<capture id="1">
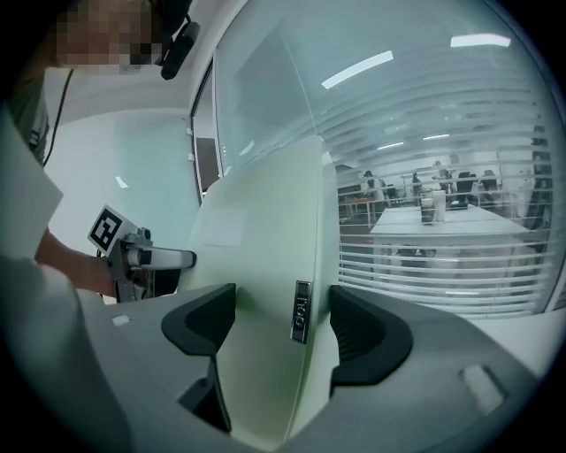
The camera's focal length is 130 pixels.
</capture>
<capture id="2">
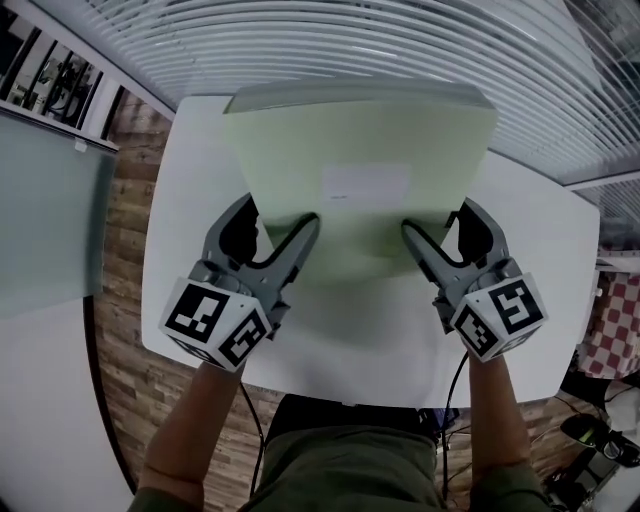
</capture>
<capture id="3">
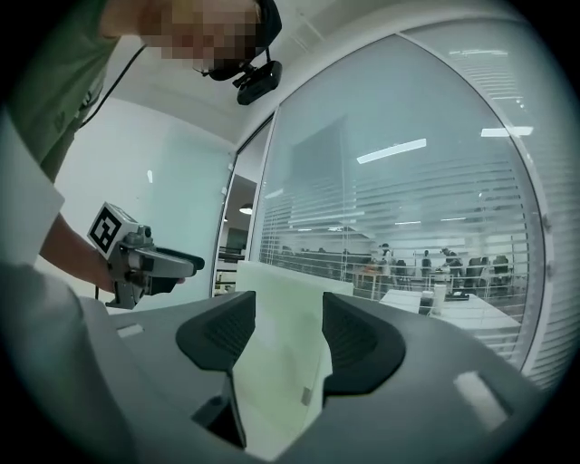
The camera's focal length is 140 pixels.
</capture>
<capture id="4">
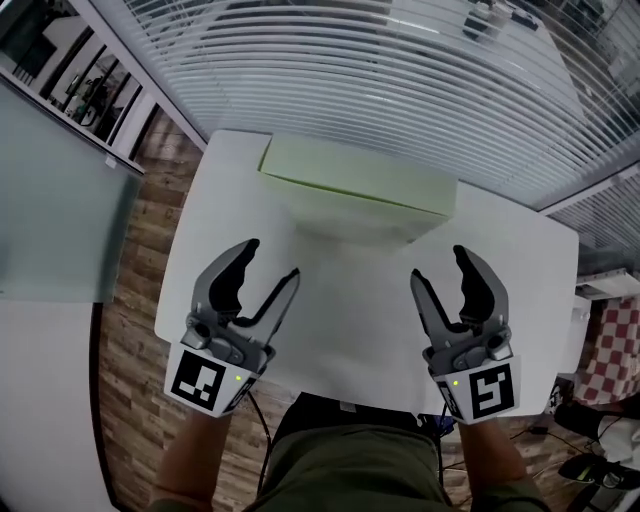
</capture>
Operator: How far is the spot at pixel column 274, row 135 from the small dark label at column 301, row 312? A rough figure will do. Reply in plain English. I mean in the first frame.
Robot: About 0.42 meters apart.
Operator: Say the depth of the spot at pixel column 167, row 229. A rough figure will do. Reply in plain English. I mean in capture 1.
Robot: Estimated at 1.06 meters.
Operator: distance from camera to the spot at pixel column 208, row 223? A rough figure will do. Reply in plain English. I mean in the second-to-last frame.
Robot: Its depth is about 1.36 meters.
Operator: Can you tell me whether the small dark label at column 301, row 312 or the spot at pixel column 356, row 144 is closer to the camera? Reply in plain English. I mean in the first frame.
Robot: It's the small dark label at column 301, row 312.
